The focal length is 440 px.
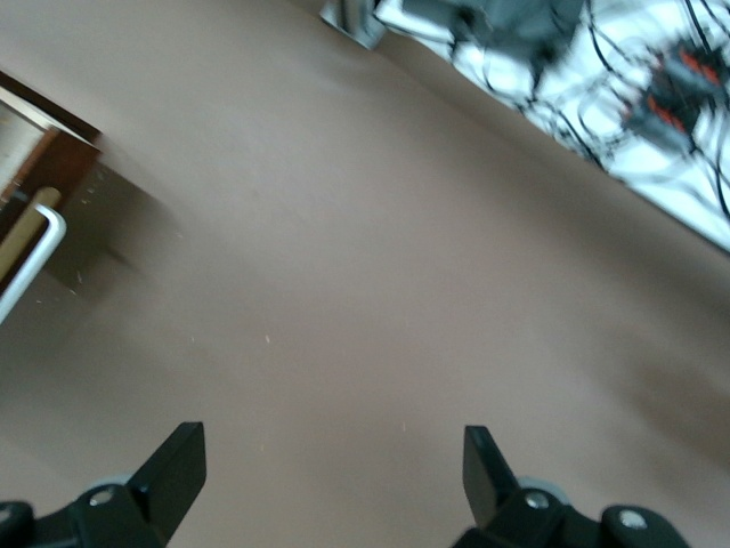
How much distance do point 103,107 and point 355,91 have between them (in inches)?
14.05

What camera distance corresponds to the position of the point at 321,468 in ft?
1.969

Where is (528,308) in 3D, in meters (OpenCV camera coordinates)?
(0.221, 0.045, 0.607)

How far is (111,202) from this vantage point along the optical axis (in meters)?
0.613

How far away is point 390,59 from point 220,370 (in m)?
0.494

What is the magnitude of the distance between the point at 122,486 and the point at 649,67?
716mm

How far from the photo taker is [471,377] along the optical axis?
0.604 meters

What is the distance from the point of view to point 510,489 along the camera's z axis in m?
0.113

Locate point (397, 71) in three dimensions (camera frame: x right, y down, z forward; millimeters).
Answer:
(42, -288, 619)

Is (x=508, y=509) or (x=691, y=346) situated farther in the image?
(x=691, y=346)

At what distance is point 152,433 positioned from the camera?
602 millimetres

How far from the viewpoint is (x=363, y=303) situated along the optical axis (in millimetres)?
608

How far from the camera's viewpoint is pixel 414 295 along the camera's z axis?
0.608m

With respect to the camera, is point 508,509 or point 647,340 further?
point 647,340

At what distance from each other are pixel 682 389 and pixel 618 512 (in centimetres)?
63.7

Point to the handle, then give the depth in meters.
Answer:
[34,257], 0.454 meters

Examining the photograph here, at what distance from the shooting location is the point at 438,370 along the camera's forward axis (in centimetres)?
60.4
